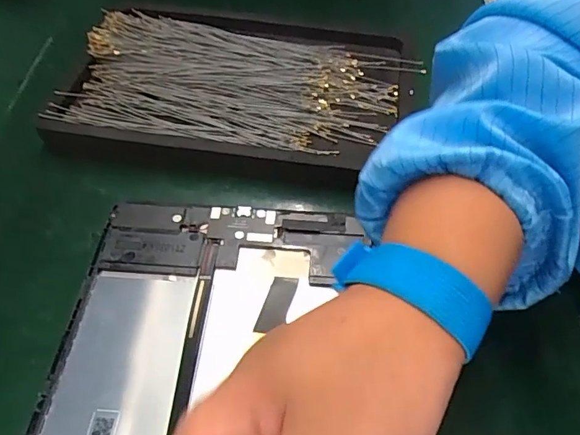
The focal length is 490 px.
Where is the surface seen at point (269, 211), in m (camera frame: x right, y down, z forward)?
(-0.011, -0.003, 0.272)

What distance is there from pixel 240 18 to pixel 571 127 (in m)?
0.30

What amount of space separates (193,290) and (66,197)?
0.13 meters

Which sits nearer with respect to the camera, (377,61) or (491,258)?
(491,258)

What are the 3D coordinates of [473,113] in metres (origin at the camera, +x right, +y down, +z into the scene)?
(0.071, -0.040, 0.185)

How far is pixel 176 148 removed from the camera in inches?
12.53

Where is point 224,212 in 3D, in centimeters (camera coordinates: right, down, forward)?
(-3.6, -0.3, 27.4)

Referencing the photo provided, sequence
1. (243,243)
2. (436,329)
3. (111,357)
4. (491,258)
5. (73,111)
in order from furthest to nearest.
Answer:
(73,111) → (243,243) → (111,357) → (491,258) → (436,329)

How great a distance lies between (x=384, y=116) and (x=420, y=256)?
20.1 centimetres

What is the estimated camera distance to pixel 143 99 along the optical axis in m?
0.35

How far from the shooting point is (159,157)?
1.063 feet

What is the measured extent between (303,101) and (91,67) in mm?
165

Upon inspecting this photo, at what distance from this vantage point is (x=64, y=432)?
209 millimetres

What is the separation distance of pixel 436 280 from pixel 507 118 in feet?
0.23

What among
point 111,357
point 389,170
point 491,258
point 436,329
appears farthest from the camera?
point 111,357

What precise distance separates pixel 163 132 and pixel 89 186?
0.06 metres

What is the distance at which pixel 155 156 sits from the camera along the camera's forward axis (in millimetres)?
324

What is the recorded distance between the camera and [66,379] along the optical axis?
0.730ft

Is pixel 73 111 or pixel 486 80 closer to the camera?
pixel 486 80

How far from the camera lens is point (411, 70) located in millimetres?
360

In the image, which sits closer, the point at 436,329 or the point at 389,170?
the point at 436,329

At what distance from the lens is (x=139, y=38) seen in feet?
1.26

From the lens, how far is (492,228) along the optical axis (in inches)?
6.83
